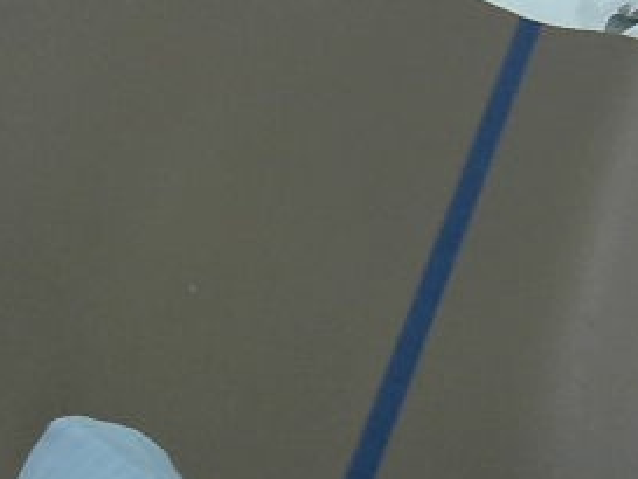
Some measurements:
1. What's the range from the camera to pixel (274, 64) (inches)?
17.7
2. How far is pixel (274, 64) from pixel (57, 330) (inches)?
5.7
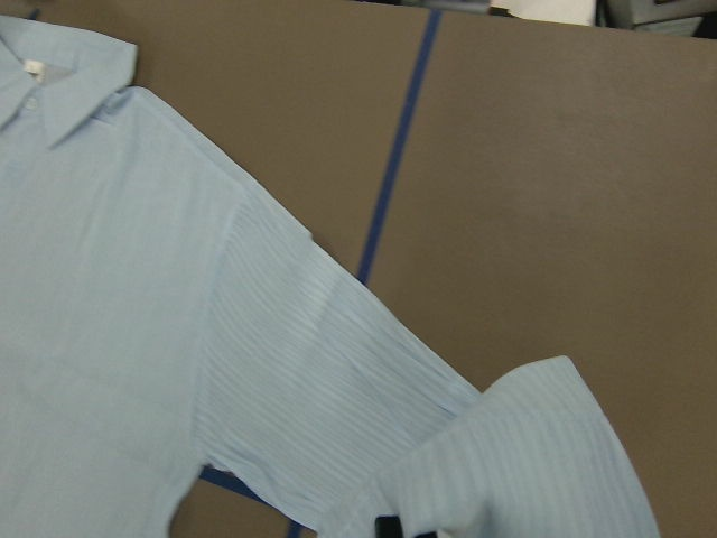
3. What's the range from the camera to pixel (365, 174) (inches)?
16.1
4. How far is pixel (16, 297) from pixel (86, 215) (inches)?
3.7
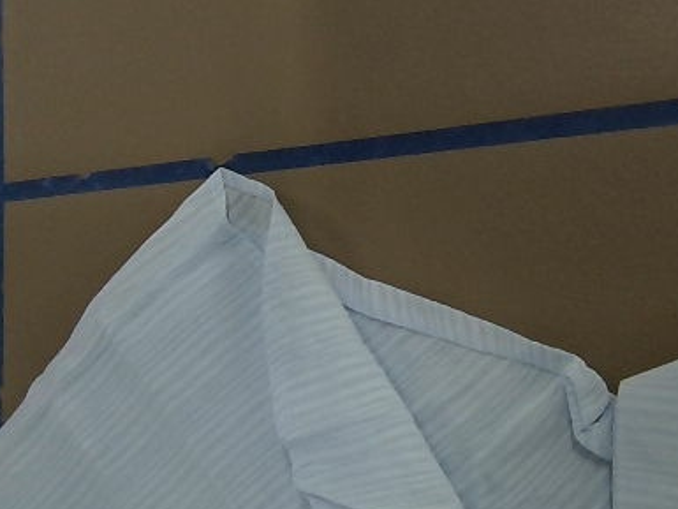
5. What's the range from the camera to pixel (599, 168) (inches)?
12.7
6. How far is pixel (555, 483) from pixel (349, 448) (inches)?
3.4
